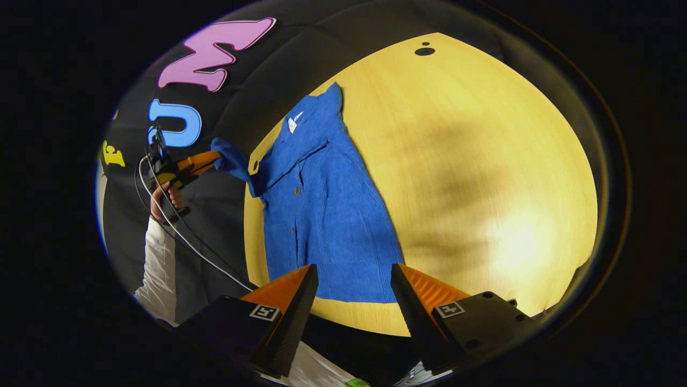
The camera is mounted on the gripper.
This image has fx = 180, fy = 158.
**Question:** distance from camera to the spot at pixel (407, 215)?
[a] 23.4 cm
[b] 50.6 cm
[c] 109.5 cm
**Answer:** a

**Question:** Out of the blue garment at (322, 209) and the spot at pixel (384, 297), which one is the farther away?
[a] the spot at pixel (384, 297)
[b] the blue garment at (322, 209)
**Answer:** b

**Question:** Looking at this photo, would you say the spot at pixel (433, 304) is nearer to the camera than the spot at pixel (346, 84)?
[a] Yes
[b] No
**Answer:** a

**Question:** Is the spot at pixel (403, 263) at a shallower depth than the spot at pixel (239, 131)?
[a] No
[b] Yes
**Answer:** b

